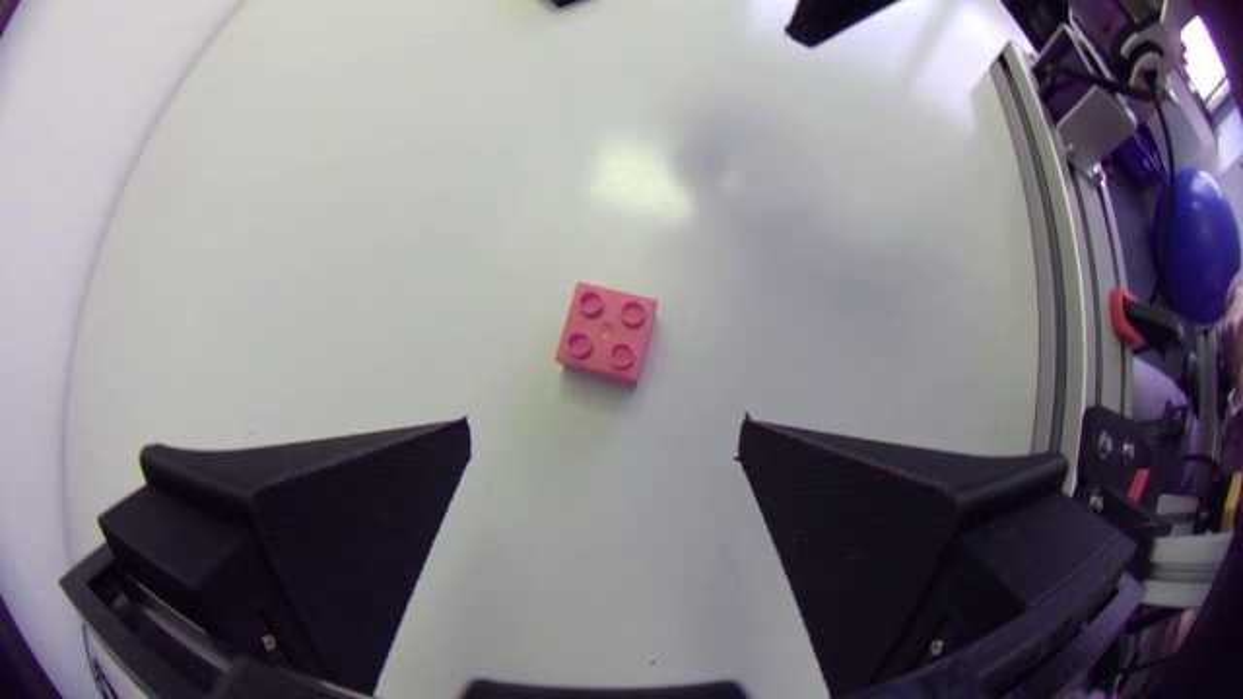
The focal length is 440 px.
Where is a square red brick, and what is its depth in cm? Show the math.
Position in the image: (606, 334)
Edge pixels: (595, 376), (617, 289)
Span in pixels = sqrt((617 - 595)**2 + (376 - 289)**2) = 90 px
Physical span ~ 3.3 cm
Distance = focal length * physical span / span in pixels = 440 * 3.3 / 90 = 16.1 cm
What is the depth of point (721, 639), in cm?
14.3
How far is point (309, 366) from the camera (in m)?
0.190
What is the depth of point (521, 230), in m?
0.196
